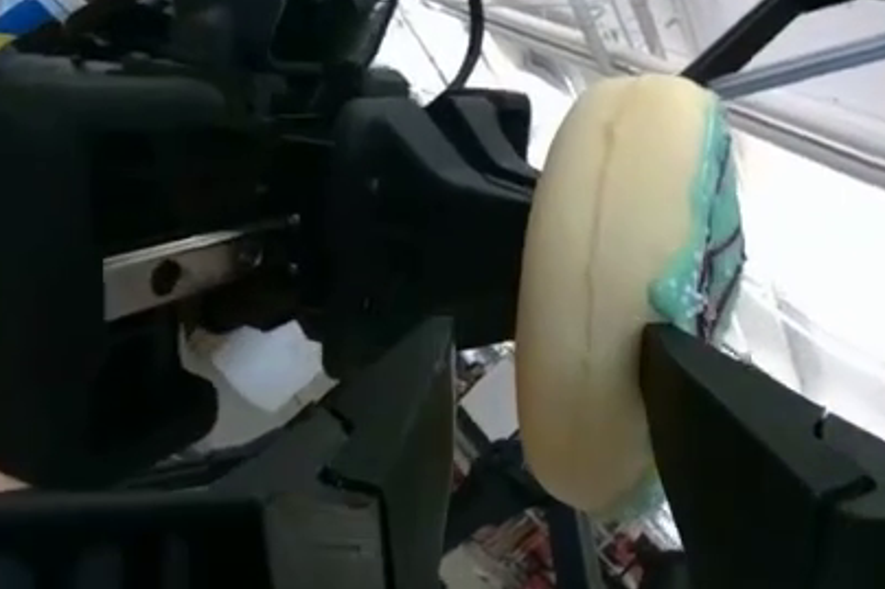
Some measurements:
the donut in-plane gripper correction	right: 0.007 metres, up: 0.007 metres
